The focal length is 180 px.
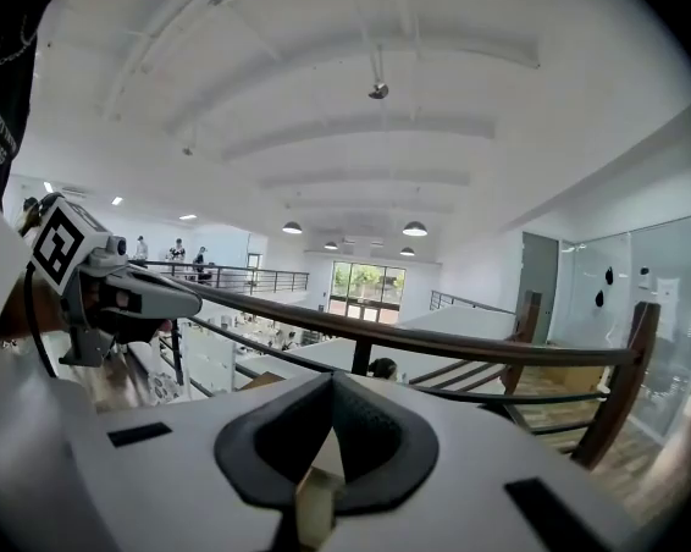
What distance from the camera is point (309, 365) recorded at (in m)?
0.739

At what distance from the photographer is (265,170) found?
445.0 centimetres

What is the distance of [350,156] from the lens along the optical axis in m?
3.860

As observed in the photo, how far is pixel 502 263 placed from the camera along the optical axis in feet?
8.945

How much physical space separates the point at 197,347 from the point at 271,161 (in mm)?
4854

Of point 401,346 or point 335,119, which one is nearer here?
point 401,346

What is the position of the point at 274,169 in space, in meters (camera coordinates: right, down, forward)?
(-1.895, -2.933, 4.404)

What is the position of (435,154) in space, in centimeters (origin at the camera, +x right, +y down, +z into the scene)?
(189.4, -253.0, 329.0)

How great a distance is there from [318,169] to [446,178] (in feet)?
10.522

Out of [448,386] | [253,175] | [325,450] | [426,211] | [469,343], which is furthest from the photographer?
[426,211]

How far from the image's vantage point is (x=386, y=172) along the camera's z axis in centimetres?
432.4

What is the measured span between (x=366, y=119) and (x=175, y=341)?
4138 millimetres

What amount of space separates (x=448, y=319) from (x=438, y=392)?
163.1 centimetres

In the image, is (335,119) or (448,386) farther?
(335,119)

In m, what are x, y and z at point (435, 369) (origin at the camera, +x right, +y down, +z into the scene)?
(1.101, 1.115, 1.971)

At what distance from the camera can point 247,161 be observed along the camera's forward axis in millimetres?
3991

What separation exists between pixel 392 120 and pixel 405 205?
3.316m

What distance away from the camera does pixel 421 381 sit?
196.8 centimetres

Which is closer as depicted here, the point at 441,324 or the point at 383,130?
the point at 441,324

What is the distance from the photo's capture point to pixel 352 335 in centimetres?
66.8

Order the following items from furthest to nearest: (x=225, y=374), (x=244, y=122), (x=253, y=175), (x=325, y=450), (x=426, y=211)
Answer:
(x=426, y=211), (x=253, y=175), (x=244, y=122), (x=225, y=374), (x=325, y=450)

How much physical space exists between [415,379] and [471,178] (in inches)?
180.57

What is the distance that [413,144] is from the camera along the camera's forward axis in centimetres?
314.6
